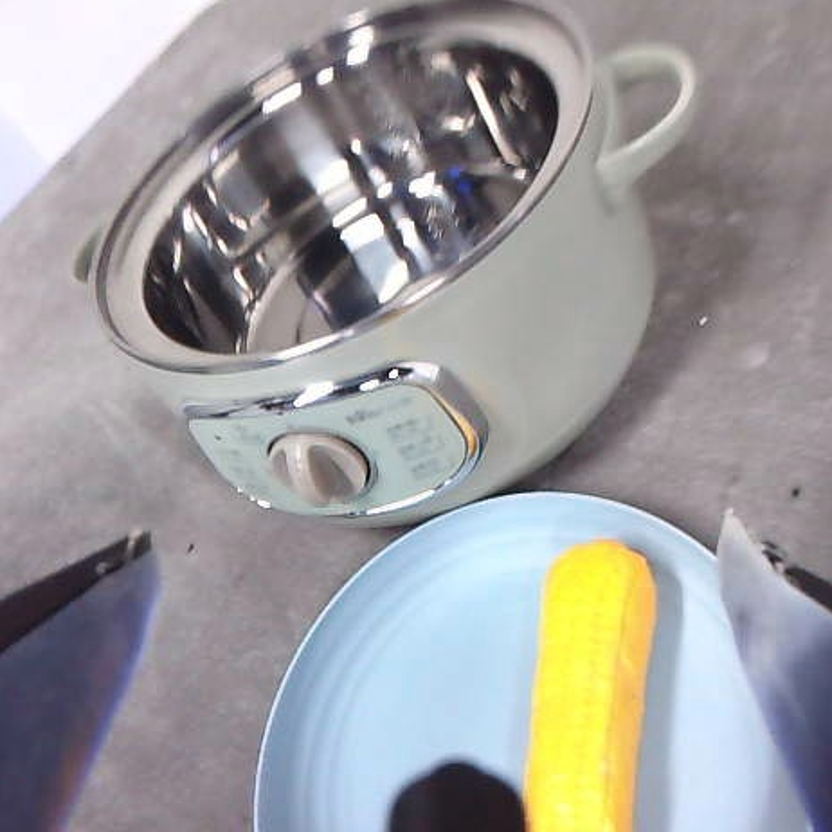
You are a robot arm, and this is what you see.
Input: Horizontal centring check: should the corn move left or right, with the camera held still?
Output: left
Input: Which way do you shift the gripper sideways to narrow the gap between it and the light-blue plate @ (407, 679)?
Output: left
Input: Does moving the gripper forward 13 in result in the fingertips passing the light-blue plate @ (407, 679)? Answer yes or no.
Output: yes
